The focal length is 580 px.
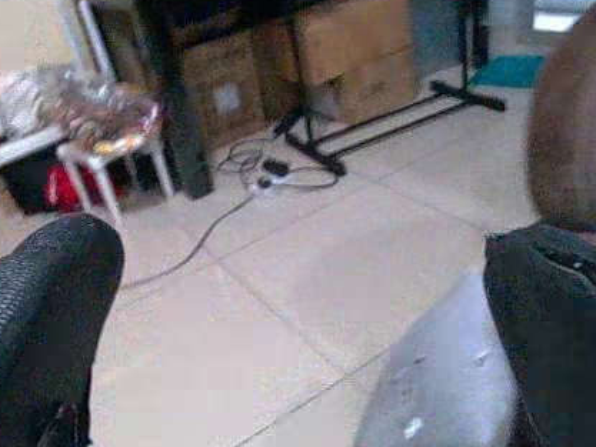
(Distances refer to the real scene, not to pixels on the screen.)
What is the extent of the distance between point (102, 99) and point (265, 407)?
3.208ft

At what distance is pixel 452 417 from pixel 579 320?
61.1cm

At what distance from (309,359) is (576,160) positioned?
26.11 inches

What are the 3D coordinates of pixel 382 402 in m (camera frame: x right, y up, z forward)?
(0.106, -0.226, 0.757)

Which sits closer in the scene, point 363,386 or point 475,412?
point 475,412

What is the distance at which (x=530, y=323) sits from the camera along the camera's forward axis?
3.56 inches

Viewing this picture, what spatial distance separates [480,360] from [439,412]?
81 millimetres

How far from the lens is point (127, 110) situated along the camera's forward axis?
1650 millimetres

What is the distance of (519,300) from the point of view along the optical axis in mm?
94

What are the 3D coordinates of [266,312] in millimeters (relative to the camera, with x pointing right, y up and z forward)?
(-74, -203, 1354)

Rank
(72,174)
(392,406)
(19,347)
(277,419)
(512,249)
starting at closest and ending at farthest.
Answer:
(19,347), (512,249), (392,406), (277,419), (72,174)

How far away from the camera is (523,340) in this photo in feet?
0.306

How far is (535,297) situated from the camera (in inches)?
3.51

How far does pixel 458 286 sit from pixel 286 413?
1.555 feet

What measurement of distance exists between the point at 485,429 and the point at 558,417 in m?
0.586

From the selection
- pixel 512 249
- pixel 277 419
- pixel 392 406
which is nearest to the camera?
pixel 512 249

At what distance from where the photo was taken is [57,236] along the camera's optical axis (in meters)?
0.086

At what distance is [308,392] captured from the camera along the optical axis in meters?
1.149

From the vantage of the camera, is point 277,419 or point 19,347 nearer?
point 19,347

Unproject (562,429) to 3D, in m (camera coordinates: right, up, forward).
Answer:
(0.036, -0.028, 0.083)

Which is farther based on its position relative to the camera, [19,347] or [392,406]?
[392,406]

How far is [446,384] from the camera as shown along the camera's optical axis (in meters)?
0.674

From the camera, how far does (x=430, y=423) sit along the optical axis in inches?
25.93
